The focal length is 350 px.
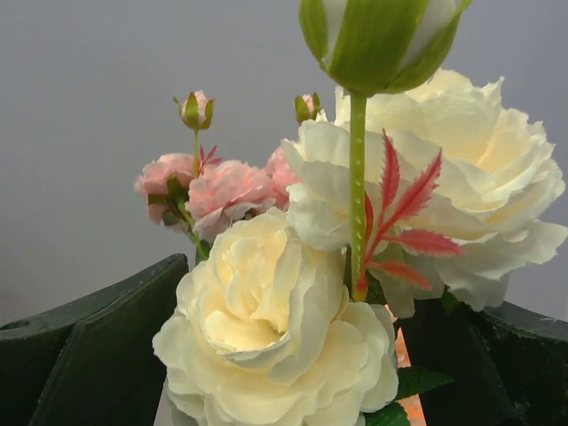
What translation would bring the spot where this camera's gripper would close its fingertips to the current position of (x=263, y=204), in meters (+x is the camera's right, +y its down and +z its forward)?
(-0.018, -0.028, 0.099)

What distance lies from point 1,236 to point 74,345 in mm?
621

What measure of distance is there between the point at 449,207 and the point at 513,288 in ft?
1.99

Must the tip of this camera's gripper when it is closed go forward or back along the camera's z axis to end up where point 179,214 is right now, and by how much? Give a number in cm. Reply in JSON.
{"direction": "forward", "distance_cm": 13.2}

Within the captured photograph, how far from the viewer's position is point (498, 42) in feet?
1.47

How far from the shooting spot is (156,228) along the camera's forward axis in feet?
1.75

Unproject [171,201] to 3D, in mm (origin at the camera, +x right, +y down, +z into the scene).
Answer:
(-95, -14, 277)

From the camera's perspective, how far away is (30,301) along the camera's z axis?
0.58 meters

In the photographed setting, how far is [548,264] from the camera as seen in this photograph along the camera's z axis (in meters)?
0.55

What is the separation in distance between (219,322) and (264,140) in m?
0.43

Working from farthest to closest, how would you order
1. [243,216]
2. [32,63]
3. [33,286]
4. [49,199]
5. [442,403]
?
[33,286] > [49,199] > [32,63] > [243,216] > [442,403]

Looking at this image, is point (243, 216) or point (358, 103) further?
point (243, 216)

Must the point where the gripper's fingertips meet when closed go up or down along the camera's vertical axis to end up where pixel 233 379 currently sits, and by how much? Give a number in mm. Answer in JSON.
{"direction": "down", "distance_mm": 17}

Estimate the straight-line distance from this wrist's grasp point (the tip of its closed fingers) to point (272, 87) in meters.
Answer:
0.37

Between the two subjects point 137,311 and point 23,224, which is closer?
point 137,311

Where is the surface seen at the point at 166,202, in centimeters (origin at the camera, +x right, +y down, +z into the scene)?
(-9.9, -1.3, 27.7)

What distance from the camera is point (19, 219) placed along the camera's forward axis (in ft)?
1.74

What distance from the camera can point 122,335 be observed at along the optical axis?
0.302ft

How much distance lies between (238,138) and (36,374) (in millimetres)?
450

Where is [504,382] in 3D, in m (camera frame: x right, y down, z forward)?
(0.044, 0.034, 0.070)

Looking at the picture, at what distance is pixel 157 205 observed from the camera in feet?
0.92

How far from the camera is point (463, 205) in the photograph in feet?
0.25

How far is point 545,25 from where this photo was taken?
439 mm

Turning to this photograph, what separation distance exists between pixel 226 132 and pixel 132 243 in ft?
0.75

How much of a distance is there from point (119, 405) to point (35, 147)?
541 millimetres

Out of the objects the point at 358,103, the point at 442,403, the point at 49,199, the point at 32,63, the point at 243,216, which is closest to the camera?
the point at 358,103

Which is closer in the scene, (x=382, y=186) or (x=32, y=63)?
(x=382, y=186)
